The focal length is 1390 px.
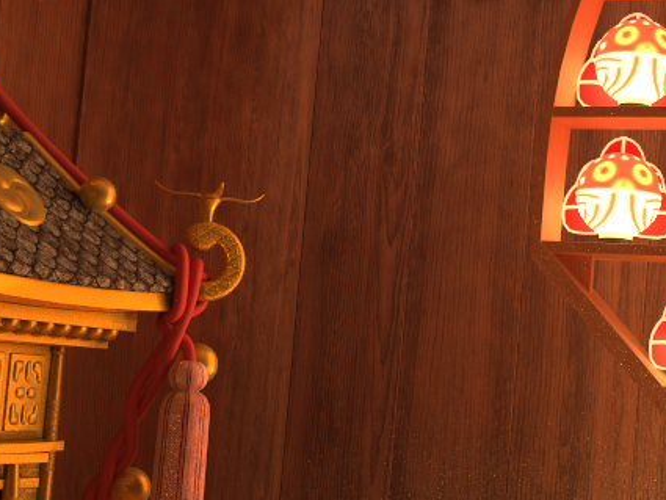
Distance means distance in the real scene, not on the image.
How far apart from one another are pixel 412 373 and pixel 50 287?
1542 millimetres

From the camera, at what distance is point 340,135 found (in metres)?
3.13

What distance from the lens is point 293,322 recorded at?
3.13 metres

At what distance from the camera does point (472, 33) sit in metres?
3.01

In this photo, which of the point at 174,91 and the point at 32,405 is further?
the point at 174,91

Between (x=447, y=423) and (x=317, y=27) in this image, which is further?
(x=317, y=27)

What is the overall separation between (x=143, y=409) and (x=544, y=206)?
79 cm

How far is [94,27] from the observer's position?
96.8 inches

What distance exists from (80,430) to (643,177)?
1.06m

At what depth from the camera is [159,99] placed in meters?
2.65

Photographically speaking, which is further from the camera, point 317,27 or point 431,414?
point 317,27

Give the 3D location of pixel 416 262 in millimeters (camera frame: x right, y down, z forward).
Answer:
(181, 27, 3010)

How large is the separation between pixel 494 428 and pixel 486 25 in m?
0.87

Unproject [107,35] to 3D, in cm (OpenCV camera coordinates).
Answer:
(-39, -37, 249)

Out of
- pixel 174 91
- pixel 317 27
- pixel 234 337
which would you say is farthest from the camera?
pixel 317 27

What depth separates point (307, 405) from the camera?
3091 millimetres

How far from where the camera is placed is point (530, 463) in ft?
9.30

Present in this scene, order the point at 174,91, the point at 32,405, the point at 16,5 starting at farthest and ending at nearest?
the point at 174,91
the point at 16,5
the point at 32,405

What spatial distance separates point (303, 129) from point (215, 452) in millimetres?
757

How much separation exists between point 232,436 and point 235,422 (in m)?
0.03

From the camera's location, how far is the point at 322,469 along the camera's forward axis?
306cm

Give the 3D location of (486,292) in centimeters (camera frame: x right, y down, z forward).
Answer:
(33, 9, 293)

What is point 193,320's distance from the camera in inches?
109
